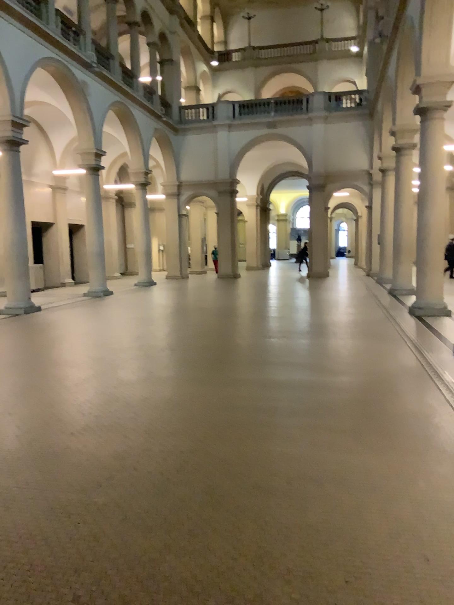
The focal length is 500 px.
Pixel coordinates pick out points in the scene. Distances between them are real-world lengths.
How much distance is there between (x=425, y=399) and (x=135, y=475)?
112 inches

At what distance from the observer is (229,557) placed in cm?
245

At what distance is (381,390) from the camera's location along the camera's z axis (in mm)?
4969

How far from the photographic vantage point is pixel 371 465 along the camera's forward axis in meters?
3.40

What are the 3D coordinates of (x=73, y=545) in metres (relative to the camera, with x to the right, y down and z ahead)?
(-0.78, 1.28, 2.56)

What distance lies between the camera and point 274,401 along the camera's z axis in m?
4.78

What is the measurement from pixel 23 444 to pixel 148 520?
1.59 meters

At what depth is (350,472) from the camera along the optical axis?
331 cm

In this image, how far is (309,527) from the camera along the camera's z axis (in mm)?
2697

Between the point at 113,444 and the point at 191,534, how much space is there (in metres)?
1.39

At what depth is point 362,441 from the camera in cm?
380

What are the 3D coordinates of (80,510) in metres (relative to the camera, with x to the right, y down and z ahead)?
(-0.84, 1.24, 2.89)

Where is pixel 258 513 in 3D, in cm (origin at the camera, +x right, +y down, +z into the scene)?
(18, 123, 284)

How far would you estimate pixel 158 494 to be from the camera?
10.1 ft

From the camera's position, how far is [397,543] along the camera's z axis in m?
2.53
